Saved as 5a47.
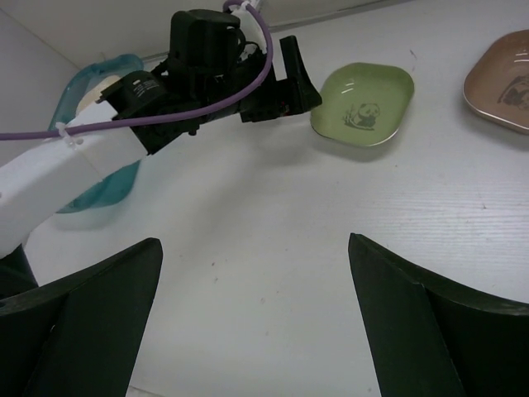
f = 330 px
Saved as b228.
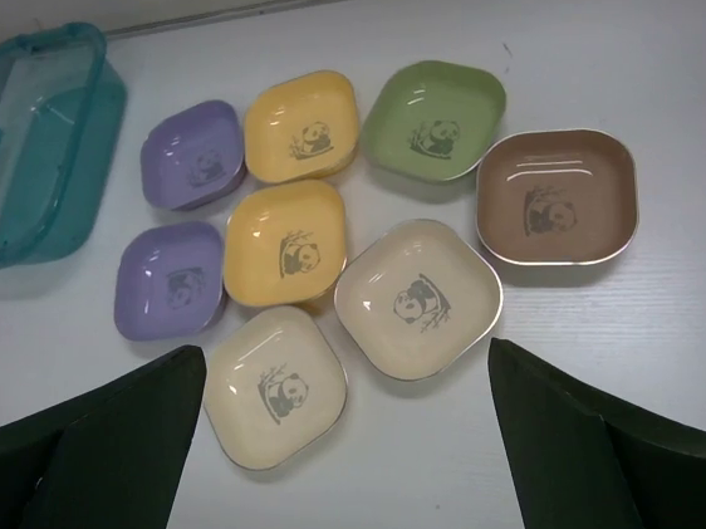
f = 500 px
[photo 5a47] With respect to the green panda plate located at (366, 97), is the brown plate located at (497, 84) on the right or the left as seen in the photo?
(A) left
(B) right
B
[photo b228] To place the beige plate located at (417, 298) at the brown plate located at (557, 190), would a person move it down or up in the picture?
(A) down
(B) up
B
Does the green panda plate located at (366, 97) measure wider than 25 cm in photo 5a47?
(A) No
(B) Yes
A
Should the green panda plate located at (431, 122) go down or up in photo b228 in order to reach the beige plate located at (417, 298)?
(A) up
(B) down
B
